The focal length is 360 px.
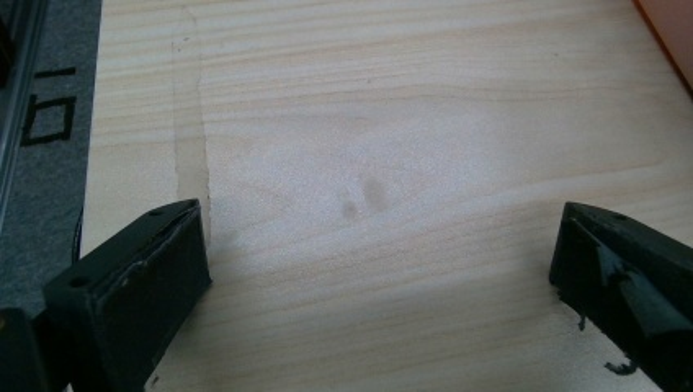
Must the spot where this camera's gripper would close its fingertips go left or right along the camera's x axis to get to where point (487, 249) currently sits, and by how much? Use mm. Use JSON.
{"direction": "right", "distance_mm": 30}

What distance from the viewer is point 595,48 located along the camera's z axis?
12.2 cm

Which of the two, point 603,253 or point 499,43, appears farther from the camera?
point 499,43

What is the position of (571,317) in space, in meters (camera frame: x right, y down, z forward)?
(0.060, 0.032, 0.093)

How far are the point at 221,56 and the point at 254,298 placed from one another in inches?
3.24

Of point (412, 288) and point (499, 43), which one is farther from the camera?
point (499, 43)

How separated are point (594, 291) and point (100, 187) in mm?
132

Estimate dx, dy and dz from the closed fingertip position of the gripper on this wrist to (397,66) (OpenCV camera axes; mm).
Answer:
(8, -52, 6)

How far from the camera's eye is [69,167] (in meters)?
0.824

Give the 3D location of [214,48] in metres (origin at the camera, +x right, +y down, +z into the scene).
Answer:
(-0.046, -0.052, 0.123)

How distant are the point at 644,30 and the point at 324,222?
5.19 inches

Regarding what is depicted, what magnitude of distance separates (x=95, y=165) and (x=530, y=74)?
0.143 m

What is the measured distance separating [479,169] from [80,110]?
105.9cm

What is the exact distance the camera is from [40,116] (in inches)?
34.21

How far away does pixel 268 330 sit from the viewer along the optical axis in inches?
3.64

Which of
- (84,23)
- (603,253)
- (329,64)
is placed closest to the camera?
(603,253)

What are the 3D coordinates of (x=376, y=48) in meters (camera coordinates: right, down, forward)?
(0.010, -0.051, 0.123)

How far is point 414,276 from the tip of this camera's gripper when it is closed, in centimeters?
2.4

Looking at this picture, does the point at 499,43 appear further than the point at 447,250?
Yes

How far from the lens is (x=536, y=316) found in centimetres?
9.4

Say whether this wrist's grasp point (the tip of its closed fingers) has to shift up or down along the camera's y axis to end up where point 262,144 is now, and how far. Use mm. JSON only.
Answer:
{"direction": "up", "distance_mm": 24}

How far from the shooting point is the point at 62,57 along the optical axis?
92.6 centimetres

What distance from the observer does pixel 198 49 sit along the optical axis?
123mm

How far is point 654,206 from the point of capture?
10.3 centimetres

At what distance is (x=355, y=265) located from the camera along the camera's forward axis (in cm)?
9.8

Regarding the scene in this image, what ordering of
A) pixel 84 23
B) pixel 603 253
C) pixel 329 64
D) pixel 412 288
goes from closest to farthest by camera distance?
pixel 603 253 → pixel 412 288 → pixel 329 64 → pixel 84 23

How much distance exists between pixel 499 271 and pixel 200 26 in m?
0.128
